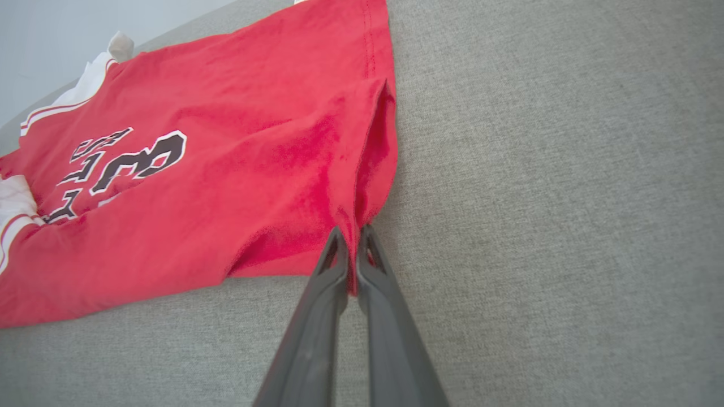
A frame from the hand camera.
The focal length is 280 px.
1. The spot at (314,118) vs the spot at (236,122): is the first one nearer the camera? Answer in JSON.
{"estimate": true}
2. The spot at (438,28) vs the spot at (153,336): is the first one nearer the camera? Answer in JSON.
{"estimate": false}
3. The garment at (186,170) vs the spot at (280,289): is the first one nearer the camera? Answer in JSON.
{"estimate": false}
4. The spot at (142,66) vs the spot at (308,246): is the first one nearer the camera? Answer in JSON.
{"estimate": false}
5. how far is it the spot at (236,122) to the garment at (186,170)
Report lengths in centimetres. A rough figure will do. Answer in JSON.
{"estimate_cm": 5}
